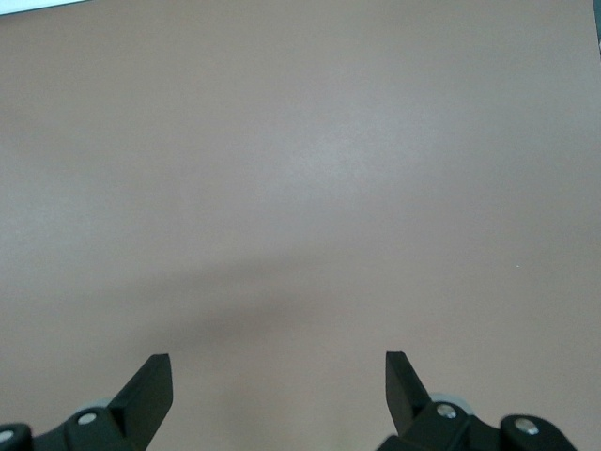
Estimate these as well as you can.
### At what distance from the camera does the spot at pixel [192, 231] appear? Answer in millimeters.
638mm or so.

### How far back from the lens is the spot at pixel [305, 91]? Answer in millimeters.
625mm from the camera.

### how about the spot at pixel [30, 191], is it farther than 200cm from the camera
no

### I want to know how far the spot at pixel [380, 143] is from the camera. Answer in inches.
Depth: 25in.

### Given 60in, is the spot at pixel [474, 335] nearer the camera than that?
yes

